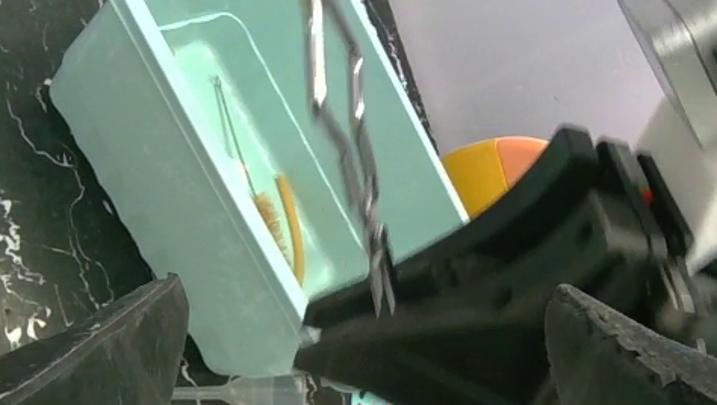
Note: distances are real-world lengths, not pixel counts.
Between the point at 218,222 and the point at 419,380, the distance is 19.6 cm.
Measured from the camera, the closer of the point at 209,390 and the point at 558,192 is the point at 558,192.
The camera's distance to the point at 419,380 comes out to 22.0 cm.
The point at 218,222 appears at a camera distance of 38.0 cm.
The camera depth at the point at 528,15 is 77.0 cm.
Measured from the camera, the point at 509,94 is 79.4 cm away.
